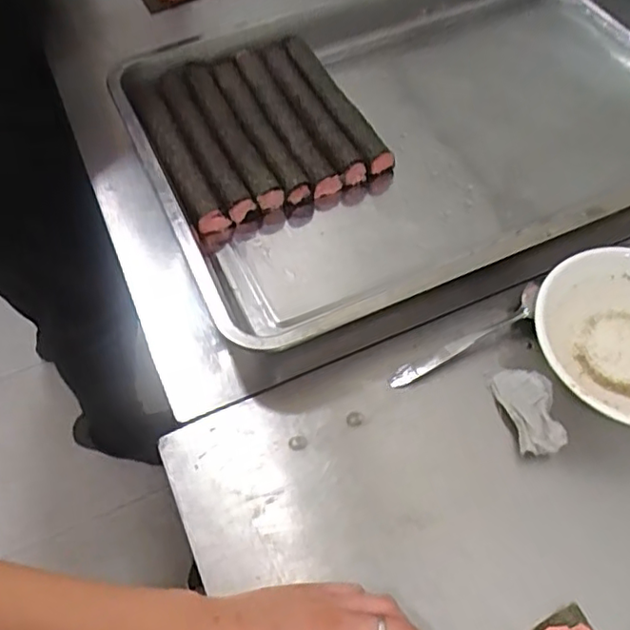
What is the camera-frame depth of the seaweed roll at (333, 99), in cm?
62.2
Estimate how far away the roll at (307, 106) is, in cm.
61.4
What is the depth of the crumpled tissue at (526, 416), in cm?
44.3
